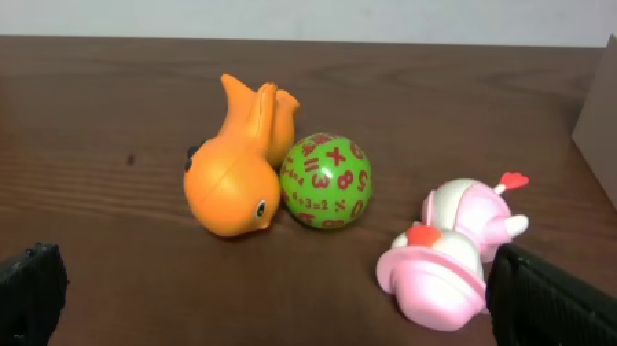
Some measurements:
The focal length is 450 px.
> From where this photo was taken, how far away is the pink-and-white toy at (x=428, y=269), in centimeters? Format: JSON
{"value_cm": 24.5}
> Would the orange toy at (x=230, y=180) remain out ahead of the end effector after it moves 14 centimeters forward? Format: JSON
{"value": true}
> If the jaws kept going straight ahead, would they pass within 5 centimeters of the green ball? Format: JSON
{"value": false}
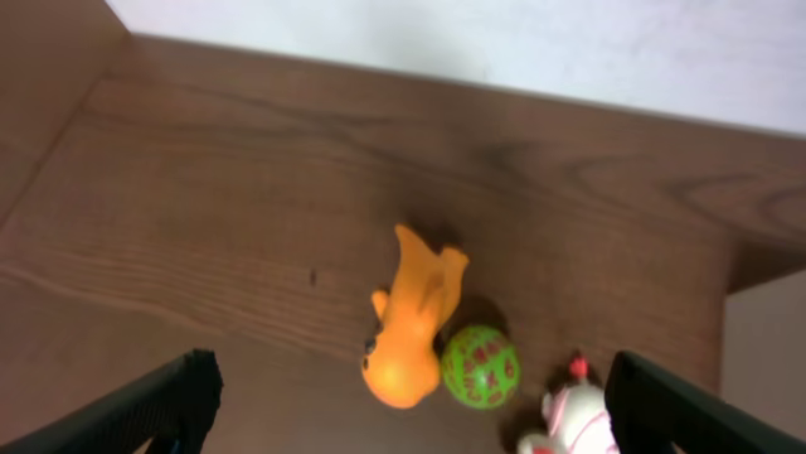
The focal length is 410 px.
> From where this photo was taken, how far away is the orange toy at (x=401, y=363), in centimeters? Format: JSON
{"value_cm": 32.9}
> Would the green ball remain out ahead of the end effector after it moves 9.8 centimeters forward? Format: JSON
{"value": true}
